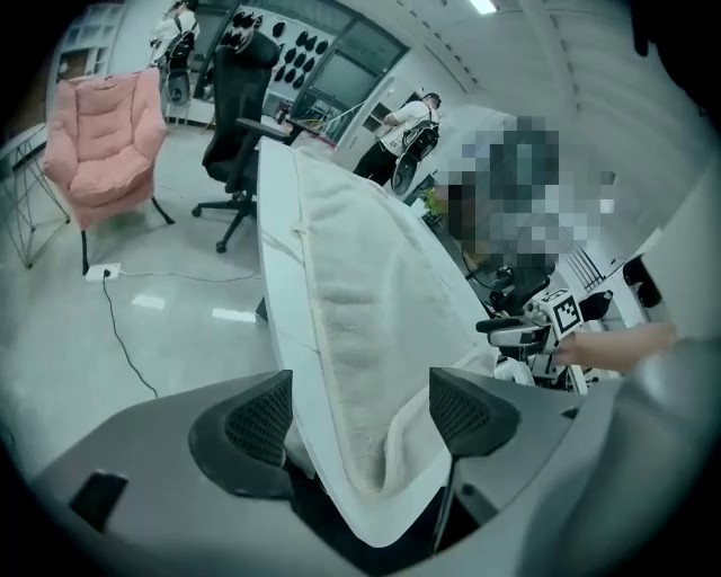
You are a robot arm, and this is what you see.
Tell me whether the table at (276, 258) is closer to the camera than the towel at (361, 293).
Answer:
Yep
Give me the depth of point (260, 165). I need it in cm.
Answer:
23.7
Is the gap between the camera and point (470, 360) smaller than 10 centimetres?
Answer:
Nope
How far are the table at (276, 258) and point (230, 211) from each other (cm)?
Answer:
134.6
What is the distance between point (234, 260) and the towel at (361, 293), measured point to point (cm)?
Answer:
102.4
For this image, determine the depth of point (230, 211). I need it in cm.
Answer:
101.6
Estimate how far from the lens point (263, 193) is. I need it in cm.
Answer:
20.0
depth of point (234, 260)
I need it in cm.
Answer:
87.1
